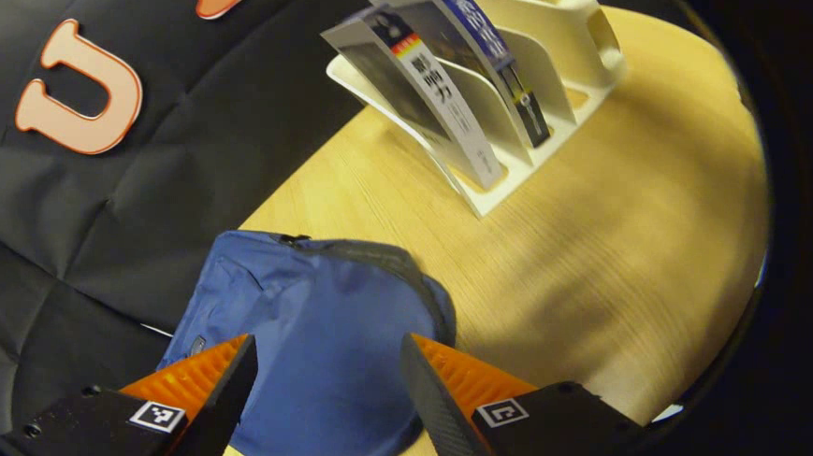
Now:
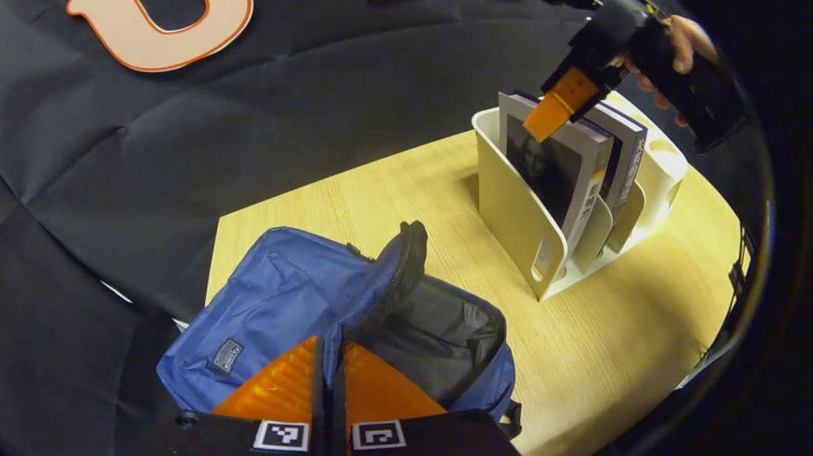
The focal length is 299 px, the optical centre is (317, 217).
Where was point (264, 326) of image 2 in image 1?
[218, 321]
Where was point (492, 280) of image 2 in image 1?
[431, 219]
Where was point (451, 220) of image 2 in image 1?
[387, 172]
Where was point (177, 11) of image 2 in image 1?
[90, 100]
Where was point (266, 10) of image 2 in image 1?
[146, 73]
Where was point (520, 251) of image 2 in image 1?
[445, 176]
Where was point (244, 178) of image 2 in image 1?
[220, 204]
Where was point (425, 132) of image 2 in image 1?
[350, 102]
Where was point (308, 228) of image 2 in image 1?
[278, 228]
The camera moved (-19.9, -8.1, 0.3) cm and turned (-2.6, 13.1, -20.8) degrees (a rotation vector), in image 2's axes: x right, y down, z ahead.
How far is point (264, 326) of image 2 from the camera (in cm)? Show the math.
Same point in image 1: (218, 321)
Lens distortion: too large to triangulate
Depth by eye ≈ 33.4 cm
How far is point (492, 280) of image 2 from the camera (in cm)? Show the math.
Same point in image 1: (431, 219)
Lens distortion: too large to triangulate
Depth by eye ≈ 36.8 cm
